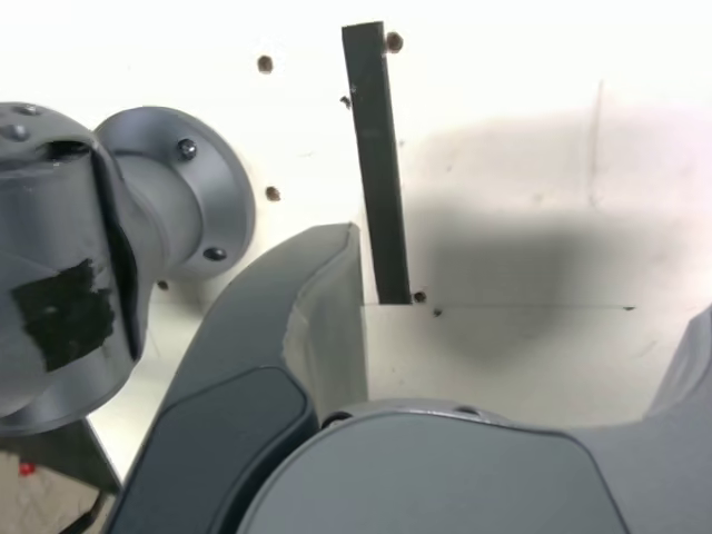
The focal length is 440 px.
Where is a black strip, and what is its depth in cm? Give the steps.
Pixel: (376, 167)
Opposite edges: (362, 25), (393, 304)
Apparent size = sqrt((393 - 362)^2 + (304 - 25)^2) = 281 px
True size: about 14.9 cm
Depth = focal length * true size / apparent size = 440 * 14.9 / 281 = 23.3 cm
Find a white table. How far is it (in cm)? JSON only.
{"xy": [533, 66], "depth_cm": 18.9}
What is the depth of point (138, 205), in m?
0.197
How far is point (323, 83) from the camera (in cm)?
21.2
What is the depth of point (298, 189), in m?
0.240
